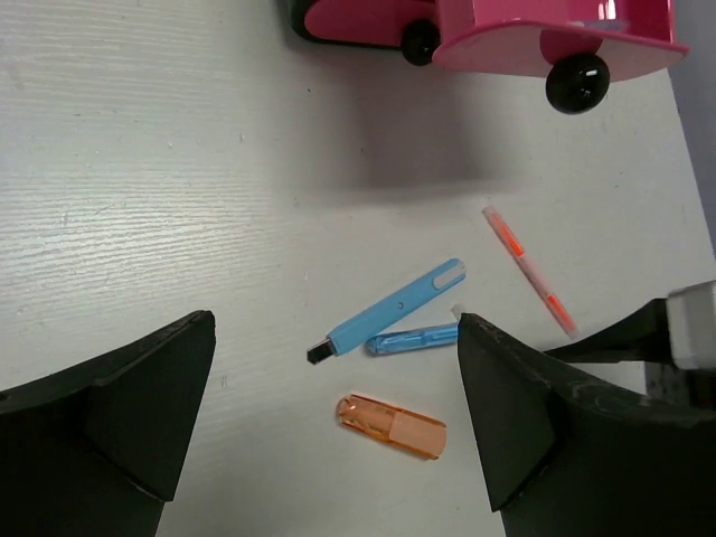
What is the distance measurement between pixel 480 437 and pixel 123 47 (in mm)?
281

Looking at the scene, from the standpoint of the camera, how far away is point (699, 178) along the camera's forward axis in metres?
0.598

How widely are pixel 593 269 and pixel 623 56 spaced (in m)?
0.251

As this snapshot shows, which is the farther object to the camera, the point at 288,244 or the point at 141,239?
the point at 288,244

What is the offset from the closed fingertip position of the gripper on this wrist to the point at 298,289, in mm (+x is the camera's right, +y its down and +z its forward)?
(-28, -6, 139)

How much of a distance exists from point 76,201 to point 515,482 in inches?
9.62

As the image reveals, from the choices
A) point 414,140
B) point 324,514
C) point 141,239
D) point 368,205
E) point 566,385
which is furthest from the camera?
point 414,140

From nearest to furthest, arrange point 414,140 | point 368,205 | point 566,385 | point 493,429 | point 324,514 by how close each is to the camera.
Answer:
point 566,385 → point 493,429 → point 324,514 → point 368,205 → point 414,140

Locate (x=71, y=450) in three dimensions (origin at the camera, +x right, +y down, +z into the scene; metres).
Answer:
(-0.048, 0.031, 0.075)

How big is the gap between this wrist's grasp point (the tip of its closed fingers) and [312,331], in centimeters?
14.2

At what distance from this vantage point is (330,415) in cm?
28.6

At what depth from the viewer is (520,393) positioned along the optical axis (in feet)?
0.303

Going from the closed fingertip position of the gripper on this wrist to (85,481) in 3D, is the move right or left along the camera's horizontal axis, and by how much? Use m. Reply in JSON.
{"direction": "left", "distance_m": 0.043}

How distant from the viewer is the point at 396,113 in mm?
349

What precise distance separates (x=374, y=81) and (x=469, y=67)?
13.1cm

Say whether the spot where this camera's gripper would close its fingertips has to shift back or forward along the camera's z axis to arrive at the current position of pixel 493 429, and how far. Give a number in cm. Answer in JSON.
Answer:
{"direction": "back", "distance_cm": 3.9}

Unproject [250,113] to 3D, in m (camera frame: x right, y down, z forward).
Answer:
(-0.066, -0.105, 0.289)

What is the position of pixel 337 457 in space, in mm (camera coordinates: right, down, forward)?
(-8, 120, 284)

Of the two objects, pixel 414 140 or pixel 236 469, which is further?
pixel 414 140

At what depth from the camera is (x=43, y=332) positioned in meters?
0.219

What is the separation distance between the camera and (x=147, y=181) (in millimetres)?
253

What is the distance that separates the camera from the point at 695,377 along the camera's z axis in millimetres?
245

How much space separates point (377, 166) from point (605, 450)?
29.1 cm

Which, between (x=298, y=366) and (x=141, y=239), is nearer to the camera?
(x=141, y=239)

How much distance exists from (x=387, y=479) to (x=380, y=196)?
201 millimetres

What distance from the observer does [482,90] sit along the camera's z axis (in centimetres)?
40.3

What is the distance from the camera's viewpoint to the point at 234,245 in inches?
10.69
